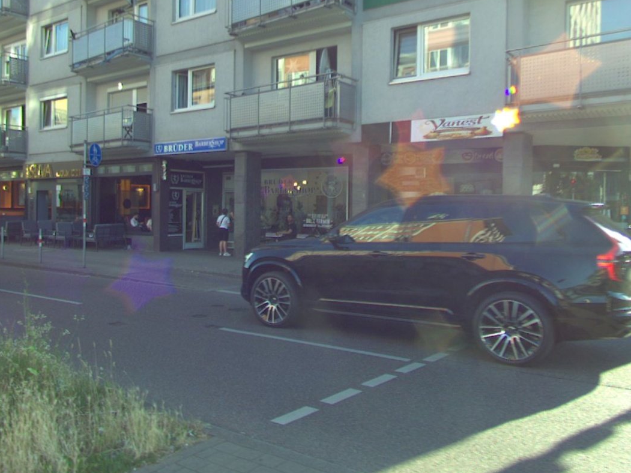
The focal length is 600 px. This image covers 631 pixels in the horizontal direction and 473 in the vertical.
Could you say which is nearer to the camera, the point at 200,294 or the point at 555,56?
the point at 200,294

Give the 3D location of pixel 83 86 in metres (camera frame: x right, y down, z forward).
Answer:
(-8.50, -5.37, 20.78)

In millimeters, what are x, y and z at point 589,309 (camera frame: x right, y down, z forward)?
(2606, 678, 6454)

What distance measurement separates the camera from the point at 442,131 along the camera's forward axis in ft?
46.4

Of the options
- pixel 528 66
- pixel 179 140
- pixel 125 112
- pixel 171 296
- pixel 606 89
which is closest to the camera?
pixel 171 296

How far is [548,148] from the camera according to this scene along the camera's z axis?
16.2m

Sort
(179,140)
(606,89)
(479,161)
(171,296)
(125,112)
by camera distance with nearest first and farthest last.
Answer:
(171,296), (606,89), (479,161), (179,140), (125,112)

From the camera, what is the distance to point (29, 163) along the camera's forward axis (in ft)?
74.7

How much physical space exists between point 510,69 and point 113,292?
360 inches

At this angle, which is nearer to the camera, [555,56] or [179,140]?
[555,56]

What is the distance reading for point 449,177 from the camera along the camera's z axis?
17.2m

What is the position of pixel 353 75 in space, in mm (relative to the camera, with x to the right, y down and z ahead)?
(898, -3906, 15183)

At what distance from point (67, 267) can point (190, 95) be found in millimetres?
6532

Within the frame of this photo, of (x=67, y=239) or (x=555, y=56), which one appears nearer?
(x=555, y=56)

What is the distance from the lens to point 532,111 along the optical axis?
12652 mm

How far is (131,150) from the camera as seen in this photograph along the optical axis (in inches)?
743

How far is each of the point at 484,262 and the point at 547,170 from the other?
10.4 meters

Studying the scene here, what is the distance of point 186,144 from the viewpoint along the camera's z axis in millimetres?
17951

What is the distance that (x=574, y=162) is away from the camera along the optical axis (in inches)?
640

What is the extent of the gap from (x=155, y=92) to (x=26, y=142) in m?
7.82

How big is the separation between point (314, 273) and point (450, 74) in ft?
25.2

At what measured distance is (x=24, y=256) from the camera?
18.1 metres

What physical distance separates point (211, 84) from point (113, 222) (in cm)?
689
